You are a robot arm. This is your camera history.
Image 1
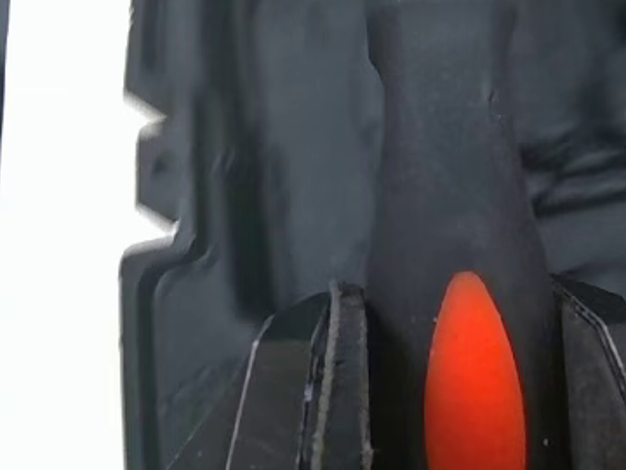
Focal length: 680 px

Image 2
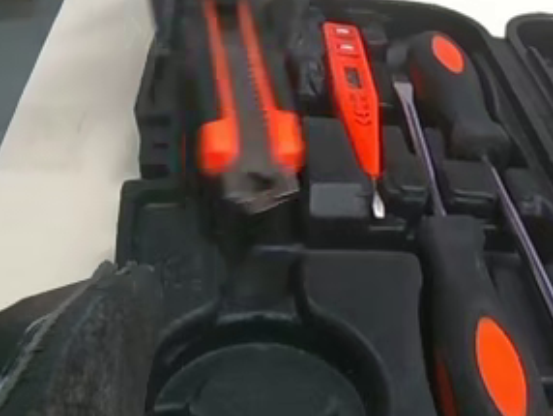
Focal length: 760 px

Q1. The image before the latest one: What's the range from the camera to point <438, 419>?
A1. 2.9 in

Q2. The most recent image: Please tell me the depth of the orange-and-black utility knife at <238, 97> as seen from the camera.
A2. 9.5 in

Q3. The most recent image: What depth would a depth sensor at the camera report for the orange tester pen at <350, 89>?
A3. 11.4 in

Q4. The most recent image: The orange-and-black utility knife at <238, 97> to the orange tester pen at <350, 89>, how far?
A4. 2.5 in

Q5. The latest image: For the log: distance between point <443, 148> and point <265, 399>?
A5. 5.0 in

